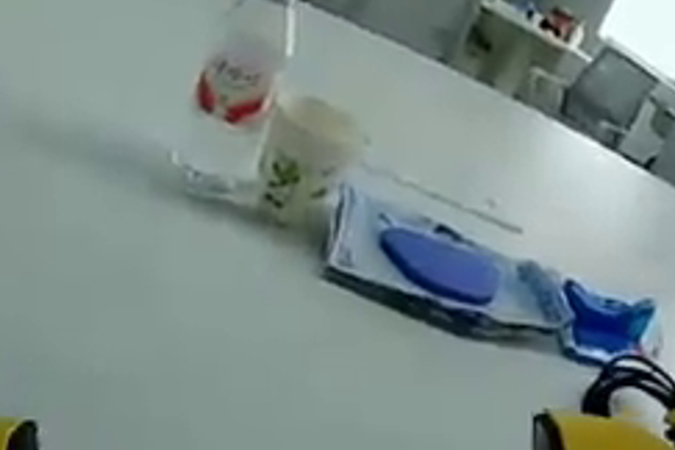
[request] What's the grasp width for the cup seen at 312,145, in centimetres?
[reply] 5.6 centimetres.
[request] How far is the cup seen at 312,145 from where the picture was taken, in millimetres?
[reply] 393 millimetres.
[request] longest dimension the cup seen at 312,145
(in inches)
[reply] 3.6 inches.
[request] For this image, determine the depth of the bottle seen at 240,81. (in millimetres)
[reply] 376 millimetres.
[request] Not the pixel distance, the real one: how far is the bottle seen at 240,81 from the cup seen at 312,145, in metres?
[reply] 0.065 metres.
